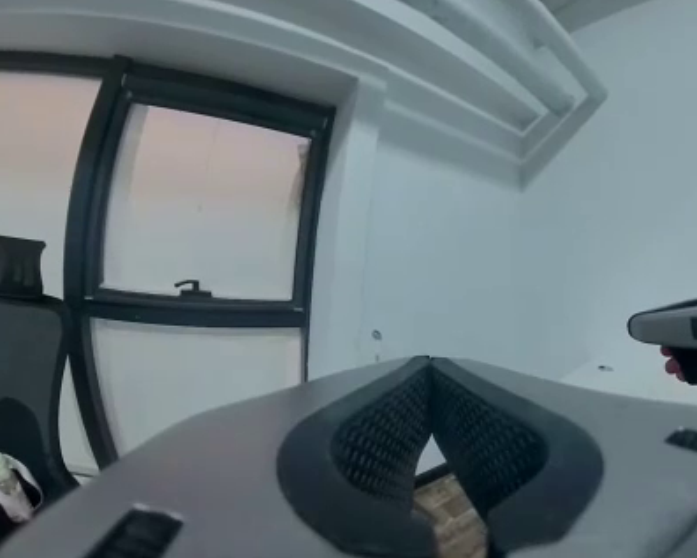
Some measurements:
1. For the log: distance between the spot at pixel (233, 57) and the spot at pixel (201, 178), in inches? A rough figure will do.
18in
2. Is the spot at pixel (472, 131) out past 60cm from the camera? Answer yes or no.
yes
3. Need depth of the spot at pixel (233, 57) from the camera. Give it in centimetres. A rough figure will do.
74cm
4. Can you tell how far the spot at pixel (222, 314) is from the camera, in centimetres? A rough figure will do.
107cm
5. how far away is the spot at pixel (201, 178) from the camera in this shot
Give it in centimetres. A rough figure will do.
100cm
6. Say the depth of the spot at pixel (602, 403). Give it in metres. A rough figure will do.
0.05m
